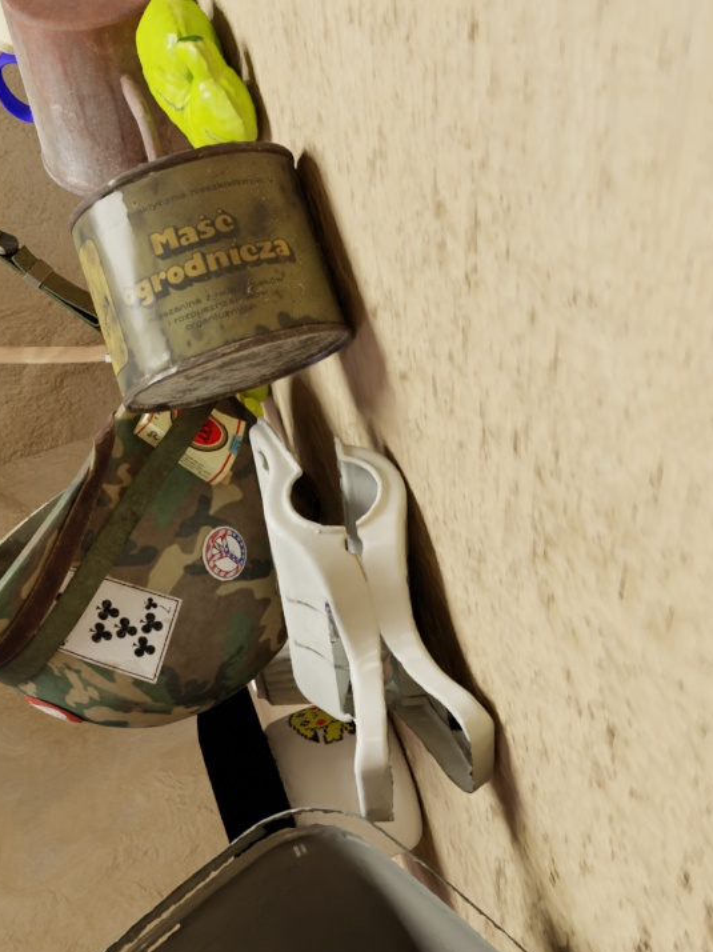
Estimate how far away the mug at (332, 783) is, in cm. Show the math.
Edges: (259, 700), (418, 844)
Physical size ~ 12.4 cm
Size in pixels = sqrt((418 - 259)**2 + (844 - 700)**2) = 215 px
Focal length ~ 1220 px
Distance = focal length * physical size / size in pixels = 1220 * 12.4 / 215 = 70.4 cm
